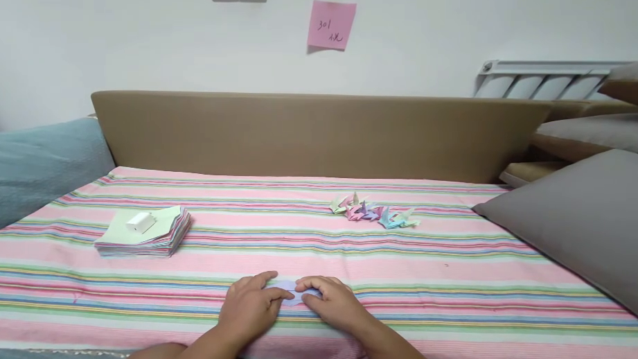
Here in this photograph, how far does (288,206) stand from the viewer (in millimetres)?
643

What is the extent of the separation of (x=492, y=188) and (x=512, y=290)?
62.1 cm

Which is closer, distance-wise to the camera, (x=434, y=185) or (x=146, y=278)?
(x=146, y=278)

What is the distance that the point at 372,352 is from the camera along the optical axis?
243 mm

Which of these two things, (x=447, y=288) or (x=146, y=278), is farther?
(x=447, y=288)

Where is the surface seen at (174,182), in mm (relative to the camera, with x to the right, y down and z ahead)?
(-479, 8, 663)

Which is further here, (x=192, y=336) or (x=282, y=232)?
(x=282, y=232)

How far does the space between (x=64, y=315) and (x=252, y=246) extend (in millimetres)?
324

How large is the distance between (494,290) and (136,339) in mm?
601

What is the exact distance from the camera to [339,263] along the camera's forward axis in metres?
0.430

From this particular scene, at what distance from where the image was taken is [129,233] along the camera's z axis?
35.3 centimetres

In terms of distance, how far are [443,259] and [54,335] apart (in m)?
0.697

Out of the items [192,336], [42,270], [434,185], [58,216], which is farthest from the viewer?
[434,185]

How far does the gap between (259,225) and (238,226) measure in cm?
5.2

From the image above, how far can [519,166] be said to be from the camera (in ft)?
2.928

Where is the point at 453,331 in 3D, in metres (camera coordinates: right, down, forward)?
(0.196, 0.297, 0.332)

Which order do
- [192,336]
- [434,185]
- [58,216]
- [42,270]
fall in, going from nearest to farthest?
[192,336] < [42,270] < [58,216] < [434,185]

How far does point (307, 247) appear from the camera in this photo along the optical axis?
461mm

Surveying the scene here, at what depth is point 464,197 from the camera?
85.2 centimetres

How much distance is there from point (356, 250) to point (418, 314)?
0.561 feet

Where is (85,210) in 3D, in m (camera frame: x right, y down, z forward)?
(-0.621, 0.104, 0.473)

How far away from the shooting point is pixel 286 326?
0.940 feet

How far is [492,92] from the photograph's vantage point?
3.382 ft
